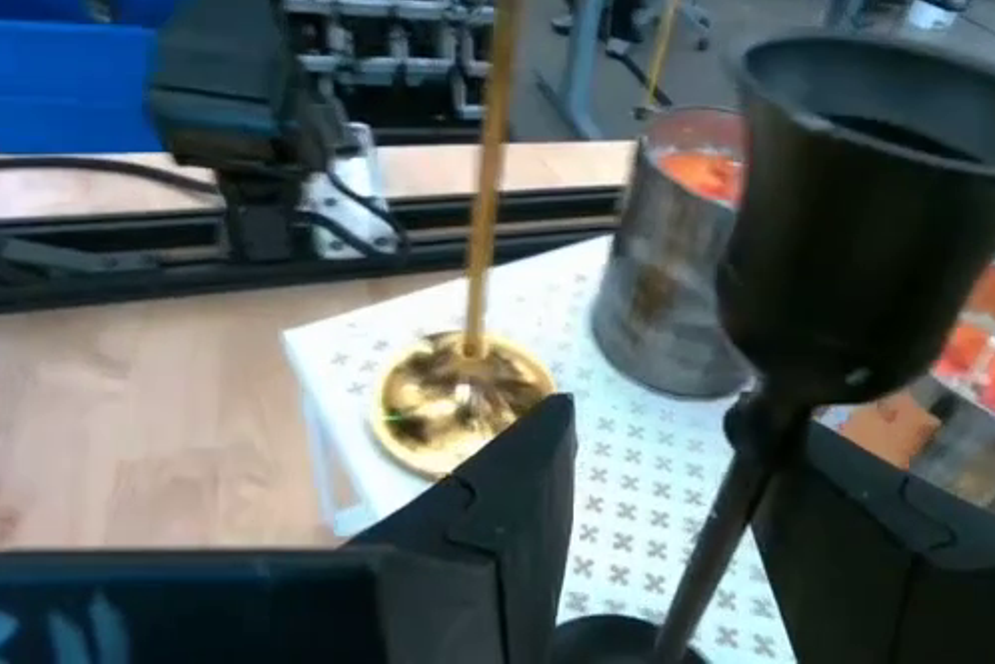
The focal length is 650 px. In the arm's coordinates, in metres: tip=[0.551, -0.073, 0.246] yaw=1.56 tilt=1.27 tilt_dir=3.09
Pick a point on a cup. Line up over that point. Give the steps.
Cup: at (910, 183)
Spot straight below the gripper: (653, 416)
Error right in the image ~ 0.009 m
Error up in the image ~ -0.024 m, after correcting for the viewing angle (in raw pixels, the point is above the landing spot)
Image right, in the arm's axes = (cos(yaw), sin(yaw)) = (cos(1.56), sin(1.56)) = (0.011, 1.000)
Image up, in the arm's axes = (-sin(yaw), cos(yaw)) = (-1.000, 0.011)
Move = error right * image right + error up * image up = 0.009 * (0.011, 1.000) + (-0.024) * (-1.000, 0.011) = (0.024, 0.009) m
Target = tip + move = (0.551, -0.073) + (0.024, 0.009) = (0.575, -0.064) m
Length of the move = sqrt(0.024**2 + 0.009**2) = 0.026 m
Already lined up (within 0.02 m)? 0.026 >= 0.02, so no
